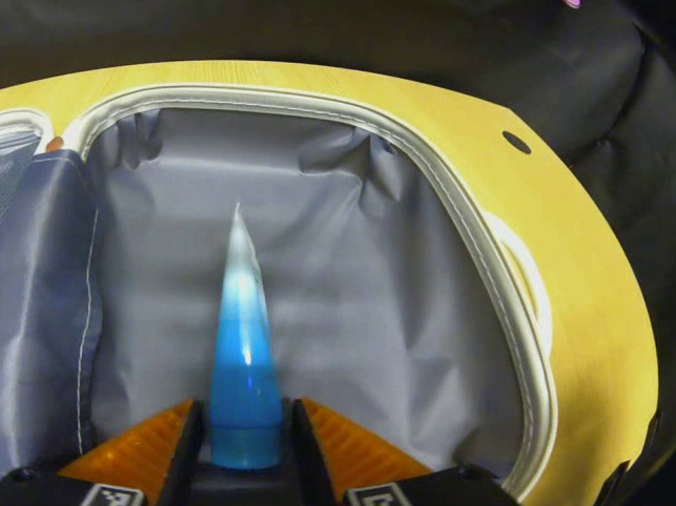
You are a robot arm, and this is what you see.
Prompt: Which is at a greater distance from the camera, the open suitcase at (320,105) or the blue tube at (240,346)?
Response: The open suitcase.

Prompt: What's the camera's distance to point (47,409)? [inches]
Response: 2.4 in.

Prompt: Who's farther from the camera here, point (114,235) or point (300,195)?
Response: Point (300,195).

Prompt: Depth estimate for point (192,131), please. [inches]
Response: 7.2 in.

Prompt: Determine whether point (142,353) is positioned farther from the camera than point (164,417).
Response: Yep.

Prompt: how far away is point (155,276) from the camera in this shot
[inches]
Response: 5.9 in.

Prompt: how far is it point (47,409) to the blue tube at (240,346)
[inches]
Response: 3.3 in.

